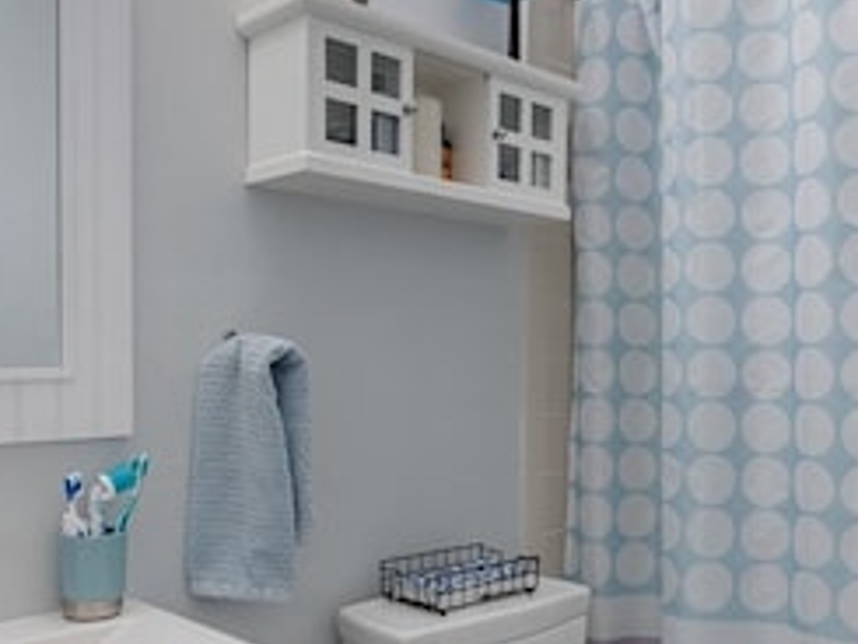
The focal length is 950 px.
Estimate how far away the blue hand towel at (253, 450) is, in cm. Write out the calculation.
Opposite edges: (255, 332), (241, 603)
Actual size across the view ≈ 34.6 cm
Size in the image = √((255 − 241)² + (603 − 332)²) = 271 px
Depth = focal length × actual size / size in the image = 950 × 34.6 / 271 = 121.3 cm
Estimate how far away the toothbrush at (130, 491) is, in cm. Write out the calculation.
Opposite edges: (139, 452), (113, 530)
Actual size across the view ≈ 9.7 cm
Size in the image = √((139 − 113)² + (530 − 452)²) = 82 px
Depth = focal length × actual size / size in the image = 950 × 9.7 / 82 = 112.4 cm
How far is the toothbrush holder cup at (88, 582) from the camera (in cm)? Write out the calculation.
Opposite edges: (92, 534), (92, 621)
Actual size across the view ≈ 10.0 cm
Size in the image = 621 − 534 = 87 px
Depth = focal length × actual size / size in the image = 950 × 10.0 / 87 = 109.2 cm
